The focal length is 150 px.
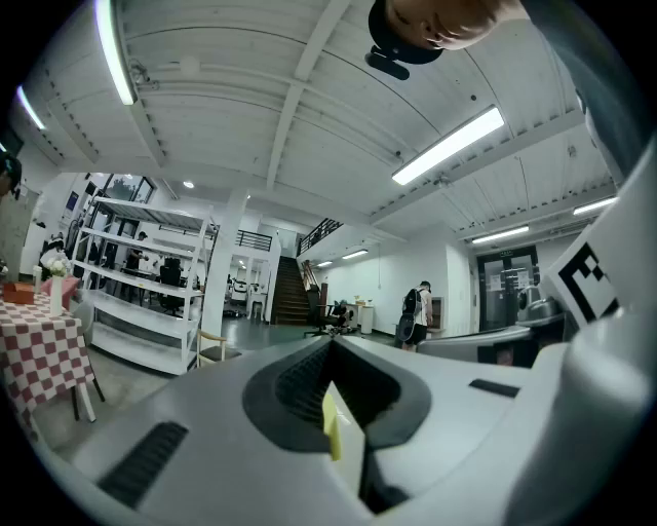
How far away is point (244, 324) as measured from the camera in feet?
10.158

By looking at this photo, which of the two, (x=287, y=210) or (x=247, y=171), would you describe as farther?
(x=287, y=210)

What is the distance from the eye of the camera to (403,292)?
3.295 m

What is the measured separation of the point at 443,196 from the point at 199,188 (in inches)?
264.05

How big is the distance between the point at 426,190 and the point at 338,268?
3.565 m

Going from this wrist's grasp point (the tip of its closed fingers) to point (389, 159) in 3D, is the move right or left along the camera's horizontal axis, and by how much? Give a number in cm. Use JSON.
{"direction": "right", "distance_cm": 73.8}

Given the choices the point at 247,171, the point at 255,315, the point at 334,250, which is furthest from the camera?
the point at 334,250

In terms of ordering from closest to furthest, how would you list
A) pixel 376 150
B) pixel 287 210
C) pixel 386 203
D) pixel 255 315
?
pixel 376 150, pixel 386 203, pixel 255 315, pixel 287 210

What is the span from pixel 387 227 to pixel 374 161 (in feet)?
5.572

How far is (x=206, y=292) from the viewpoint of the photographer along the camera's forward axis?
5.332 ft

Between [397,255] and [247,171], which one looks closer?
[247,171]

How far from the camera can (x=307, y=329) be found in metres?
3.601

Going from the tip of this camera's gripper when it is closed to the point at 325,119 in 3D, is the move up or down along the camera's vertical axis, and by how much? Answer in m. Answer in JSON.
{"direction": "up", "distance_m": 1.474}

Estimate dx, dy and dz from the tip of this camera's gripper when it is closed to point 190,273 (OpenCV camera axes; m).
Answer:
(-1.392, 0.060, 1.132)

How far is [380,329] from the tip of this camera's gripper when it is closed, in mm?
4129

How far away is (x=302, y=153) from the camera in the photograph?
1.669 metres

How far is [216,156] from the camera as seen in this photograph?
1.626 metres

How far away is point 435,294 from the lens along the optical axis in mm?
2613

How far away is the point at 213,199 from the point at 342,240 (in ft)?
16.368

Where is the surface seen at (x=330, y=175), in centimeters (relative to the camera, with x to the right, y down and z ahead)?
(2.2, -124.3, 201.9)

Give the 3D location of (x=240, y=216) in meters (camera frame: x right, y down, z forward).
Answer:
(-1.247, -0.658, 1.973)

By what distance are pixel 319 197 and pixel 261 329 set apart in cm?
285.9

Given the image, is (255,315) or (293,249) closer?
(255,315)

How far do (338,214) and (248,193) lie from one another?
153.8cm

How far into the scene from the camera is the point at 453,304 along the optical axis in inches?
95.59

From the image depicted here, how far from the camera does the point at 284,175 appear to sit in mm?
2069

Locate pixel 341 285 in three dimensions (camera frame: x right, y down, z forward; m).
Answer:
(0.410, 0.723, 4.868)
